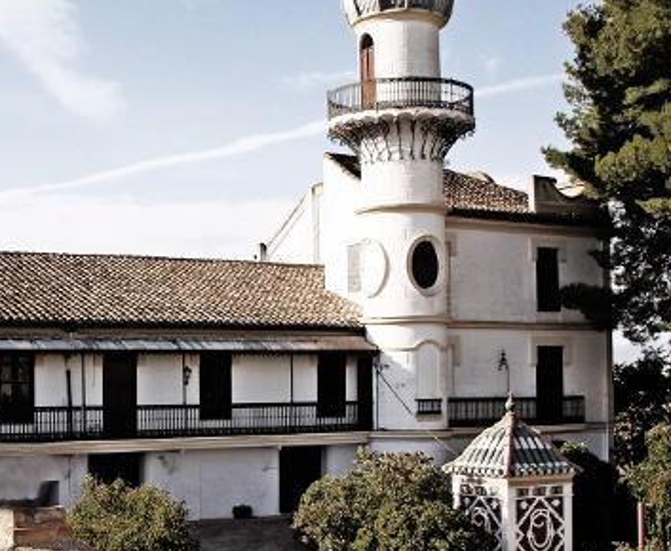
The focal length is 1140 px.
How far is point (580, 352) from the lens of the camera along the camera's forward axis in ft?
116

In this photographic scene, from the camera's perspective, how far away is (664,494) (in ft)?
68.4

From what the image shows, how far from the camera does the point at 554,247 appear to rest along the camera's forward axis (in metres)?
35.1

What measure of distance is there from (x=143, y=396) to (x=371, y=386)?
658 centimetres

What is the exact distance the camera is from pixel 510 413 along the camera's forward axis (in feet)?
68.6

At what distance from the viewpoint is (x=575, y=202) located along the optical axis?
117 feet

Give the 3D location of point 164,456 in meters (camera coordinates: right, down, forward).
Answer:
(-4.35, 4.62, 28.78)

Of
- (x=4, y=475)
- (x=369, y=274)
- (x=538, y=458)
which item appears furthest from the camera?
(x=369, y=274)

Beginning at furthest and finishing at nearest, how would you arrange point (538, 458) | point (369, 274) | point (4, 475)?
point (369, 274), point (4, 475), point (538, 458)

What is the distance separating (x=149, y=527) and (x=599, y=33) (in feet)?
90.0

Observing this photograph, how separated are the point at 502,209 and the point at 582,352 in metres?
5.32

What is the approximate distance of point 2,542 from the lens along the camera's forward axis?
5465 millimetres

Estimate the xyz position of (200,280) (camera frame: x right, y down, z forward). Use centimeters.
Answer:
(-384, 14, 3233)

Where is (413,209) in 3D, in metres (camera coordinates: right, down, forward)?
(2.11, -1.77, 31.26)

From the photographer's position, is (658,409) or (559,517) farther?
(658,409)

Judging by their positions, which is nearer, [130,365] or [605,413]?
[130,365]

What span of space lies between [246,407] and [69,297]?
5.42 metres

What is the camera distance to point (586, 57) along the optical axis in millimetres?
34887

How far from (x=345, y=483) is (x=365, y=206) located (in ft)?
34.3

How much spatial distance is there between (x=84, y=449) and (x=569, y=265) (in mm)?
16057

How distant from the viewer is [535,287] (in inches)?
1357

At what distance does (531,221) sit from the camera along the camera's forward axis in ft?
112

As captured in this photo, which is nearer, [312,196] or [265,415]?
[265,415]
